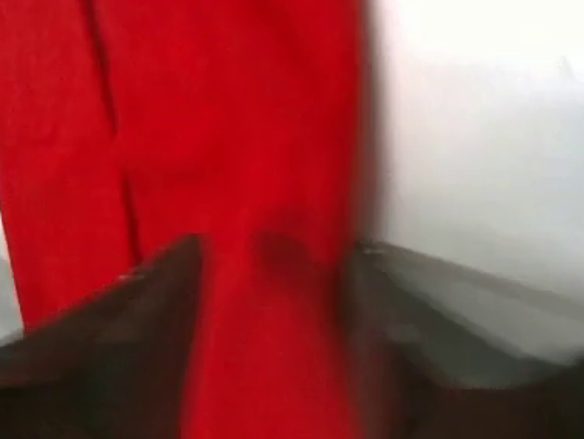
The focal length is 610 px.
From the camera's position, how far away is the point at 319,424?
0.18m

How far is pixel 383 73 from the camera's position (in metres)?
0.13

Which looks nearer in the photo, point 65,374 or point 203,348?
point 65,374

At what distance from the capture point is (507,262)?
0.12 meters

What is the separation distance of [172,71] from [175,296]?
74 mm

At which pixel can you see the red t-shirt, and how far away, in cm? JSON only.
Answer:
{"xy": [192, 40], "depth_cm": 16.4}

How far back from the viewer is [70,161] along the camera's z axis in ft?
0.78

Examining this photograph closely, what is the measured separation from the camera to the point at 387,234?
145 mm

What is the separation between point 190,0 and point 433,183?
0.08 meters

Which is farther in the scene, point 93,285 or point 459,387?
point 93,285

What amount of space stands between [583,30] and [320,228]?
7.5 centimetres

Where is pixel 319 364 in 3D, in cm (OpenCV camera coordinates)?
(0.8, 4.0, 17.0)

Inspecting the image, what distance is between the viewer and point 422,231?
137mm

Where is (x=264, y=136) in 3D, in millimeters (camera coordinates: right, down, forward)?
(-7, -21, 156)

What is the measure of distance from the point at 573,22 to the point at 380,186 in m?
0.06

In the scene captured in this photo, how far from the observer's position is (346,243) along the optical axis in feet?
0.49

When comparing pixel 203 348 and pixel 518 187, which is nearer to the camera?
pixel 518 187

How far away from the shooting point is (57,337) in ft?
0.29
